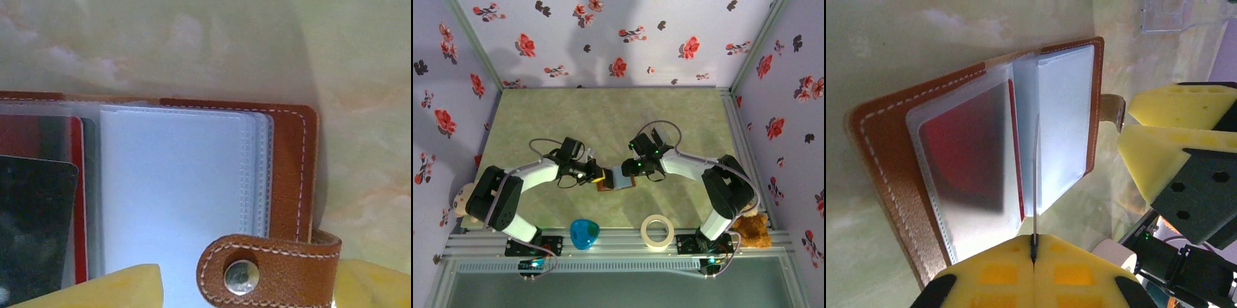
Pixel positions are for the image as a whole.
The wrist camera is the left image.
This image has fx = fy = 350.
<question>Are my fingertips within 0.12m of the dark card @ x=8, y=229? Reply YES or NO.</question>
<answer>YES.</answer>
